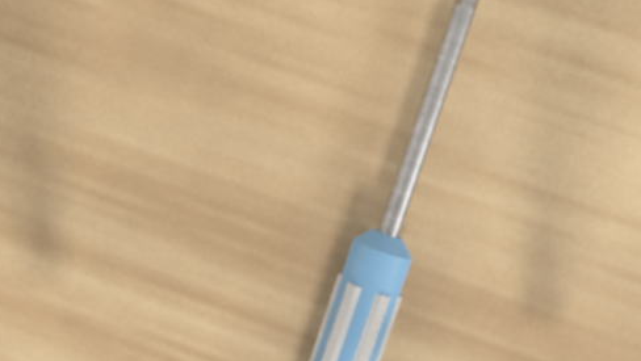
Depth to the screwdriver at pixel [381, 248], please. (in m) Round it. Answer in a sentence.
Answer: The camera sees the screwdriver at pixel [381, 248] at a depth of 0.10 meters.
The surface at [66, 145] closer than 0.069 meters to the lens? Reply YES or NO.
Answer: NO
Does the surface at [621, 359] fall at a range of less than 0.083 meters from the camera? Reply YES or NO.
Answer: NO
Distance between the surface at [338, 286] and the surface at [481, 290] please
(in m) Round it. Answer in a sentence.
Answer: A string stretched from the surface at [338, 286] to the surface at [481, 290] would measure 0.03 meters.
